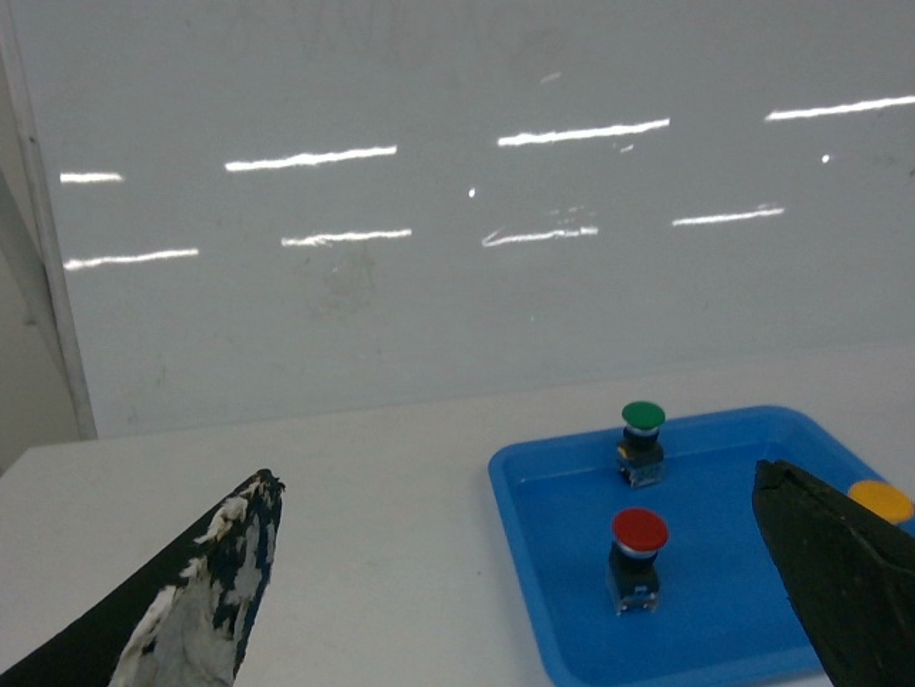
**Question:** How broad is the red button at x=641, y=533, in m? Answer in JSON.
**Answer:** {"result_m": 0.037}

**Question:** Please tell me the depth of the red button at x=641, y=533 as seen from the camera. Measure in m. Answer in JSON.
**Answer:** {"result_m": 0.393}

